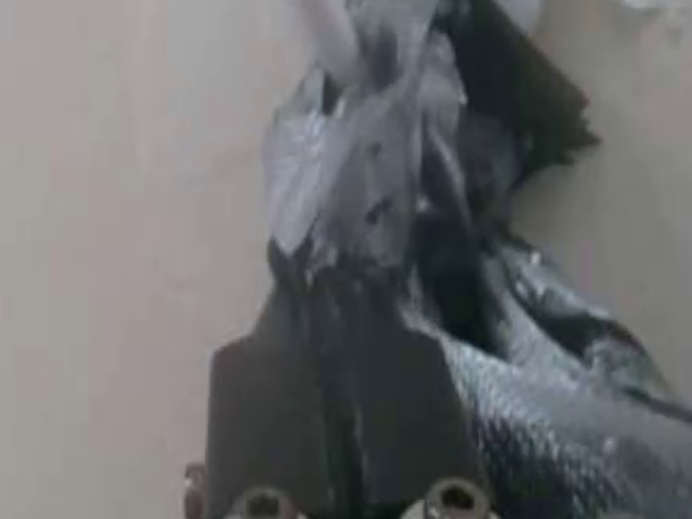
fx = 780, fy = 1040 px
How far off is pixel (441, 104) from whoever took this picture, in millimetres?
139 millimetres

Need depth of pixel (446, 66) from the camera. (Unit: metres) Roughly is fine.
0.14 metres

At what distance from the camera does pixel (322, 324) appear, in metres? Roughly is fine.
0.12 metres

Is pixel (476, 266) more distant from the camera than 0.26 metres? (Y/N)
N

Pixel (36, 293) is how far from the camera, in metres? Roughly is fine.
0.23 metres

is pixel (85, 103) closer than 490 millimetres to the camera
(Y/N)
Y

